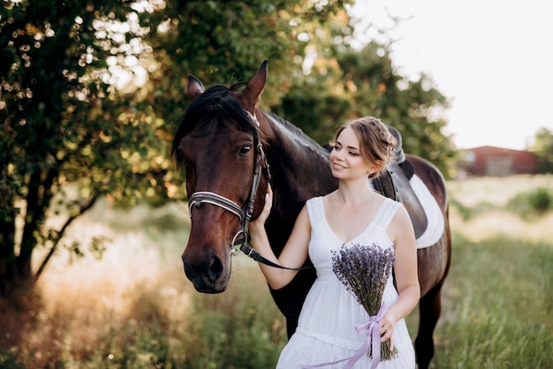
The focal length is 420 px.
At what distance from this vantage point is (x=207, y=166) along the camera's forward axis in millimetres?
2031

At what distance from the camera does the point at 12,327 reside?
4488 mm

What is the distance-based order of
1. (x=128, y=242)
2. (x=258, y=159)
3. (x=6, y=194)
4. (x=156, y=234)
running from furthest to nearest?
(x=156, y=234) → (x=128, y=242) → (x=6, y=194) → (x=258, y=159)

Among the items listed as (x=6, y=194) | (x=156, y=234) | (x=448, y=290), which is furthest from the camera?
(x=156, y=234)

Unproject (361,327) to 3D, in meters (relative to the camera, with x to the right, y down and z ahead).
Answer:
(0.38, 0.64, 1.90)

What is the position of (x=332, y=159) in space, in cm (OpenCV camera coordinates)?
(30, -13, 226)

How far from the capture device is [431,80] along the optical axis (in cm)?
1427

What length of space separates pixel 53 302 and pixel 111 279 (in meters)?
1.21

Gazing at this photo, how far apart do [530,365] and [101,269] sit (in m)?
5.89

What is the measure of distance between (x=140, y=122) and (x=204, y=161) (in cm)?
237

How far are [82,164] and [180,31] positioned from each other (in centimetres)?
188

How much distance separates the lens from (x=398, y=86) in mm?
13617

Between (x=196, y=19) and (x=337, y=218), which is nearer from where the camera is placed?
(x=337, y=218)

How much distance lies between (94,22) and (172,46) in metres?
0.83

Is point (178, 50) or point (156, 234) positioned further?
point (156, 234)

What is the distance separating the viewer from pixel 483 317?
470 cm

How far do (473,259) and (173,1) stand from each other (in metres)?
7.54

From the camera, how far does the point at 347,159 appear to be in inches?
86.3

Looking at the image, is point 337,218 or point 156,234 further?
point 156,234

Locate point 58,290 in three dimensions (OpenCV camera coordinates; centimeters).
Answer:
(-287, 140, 557)

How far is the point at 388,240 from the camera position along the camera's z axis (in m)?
2.10

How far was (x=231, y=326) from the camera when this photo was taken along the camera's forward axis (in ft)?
17.2

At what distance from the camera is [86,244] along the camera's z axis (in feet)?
27.5
